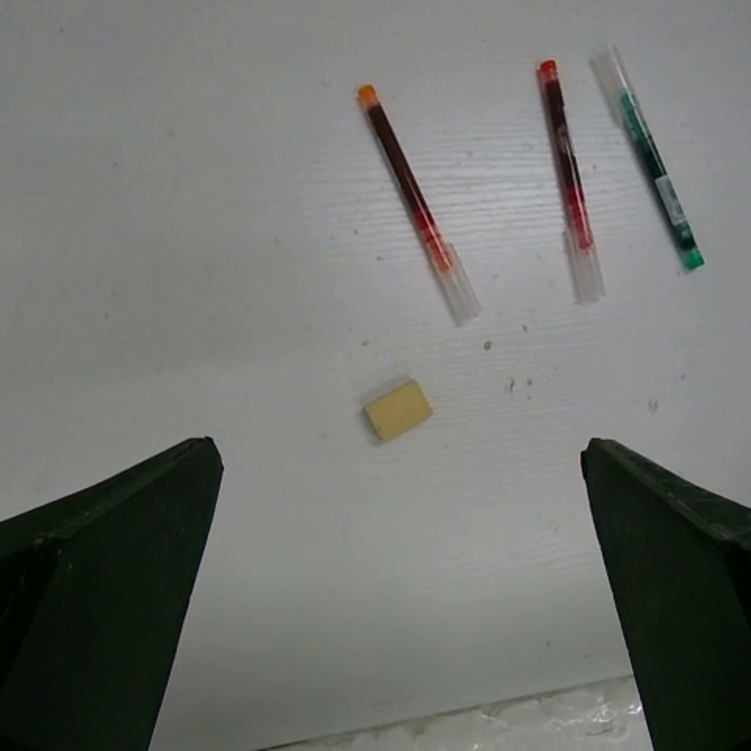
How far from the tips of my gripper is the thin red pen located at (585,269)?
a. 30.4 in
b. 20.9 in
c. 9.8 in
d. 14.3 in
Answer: c
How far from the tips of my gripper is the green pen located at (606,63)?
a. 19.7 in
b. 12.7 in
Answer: b
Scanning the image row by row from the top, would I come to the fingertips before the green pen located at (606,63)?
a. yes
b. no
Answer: b
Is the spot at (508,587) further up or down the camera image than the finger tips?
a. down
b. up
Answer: a
